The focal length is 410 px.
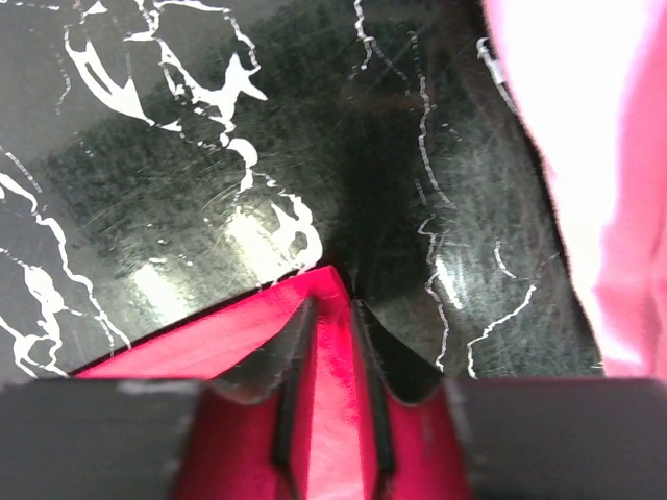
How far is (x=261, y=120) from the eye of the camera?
0.411 feet

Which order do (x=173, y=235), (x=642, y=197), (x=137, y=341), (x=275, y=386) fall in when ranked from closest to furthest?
(x=275, y=386), (x=642, y=197), (x=173, y=235), (x=137, y=341)

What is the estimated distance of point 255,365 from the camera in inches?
3.40

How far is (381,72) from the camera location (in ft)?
0.383

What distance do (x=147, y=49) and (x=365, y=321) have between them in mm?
102

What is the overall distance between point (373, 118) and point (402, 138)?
0.011 m

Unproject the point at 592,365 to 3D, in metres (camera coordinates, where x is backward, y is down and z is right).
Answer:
(-0.154, 0.042, 0.097)

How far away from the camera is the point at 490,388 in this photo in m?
0.034

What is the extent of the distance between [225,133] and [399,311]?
0.283 feet

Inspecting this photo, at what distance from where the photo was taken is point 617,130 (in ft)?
0.280

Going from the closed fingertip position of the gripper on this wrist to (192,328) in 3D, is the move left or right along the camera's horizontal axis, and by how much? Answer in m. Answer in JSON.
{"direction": "left", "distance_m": 0.056}

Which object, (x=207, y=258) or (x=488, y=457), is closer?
(x=488, y=457)

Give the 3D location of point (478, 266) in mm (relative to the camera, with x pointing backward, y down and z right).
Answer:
(-141, 4, 49)

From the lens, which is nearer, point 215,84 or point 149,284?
point 215,84

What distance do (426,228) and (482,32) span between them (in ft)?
0.193

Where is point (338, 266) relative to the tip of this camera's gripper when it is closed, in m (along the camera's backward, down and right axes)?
(0.004, -0.015, 0.002)

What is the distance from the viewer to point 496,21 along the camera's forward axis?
3.31 inches

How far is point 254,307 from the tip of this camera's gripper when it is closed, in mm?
30

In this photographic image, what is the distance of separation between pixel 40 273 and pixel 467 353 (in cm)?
16.8

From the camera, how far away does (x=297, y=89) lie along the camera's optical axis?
0.395 feet

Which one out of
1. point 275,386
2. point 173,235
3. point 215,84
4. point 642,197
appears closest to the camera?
point 275,386

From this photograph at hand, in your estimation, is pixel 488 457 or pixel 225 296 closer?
pixel 488 457

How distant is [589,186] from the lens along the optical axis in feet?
0.319

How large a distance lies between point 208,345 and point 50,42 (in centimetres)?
11.3

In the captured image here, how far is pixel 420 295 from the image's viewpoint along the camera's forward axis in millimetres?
147

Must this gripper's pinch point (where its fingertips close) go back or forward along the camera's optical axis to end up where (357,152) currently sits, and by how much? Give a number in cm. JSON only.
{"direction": "back", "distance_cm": 2.2}

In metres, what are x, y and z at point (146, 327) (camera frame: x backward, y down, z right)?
(-0.164, 0.029, -0.077)
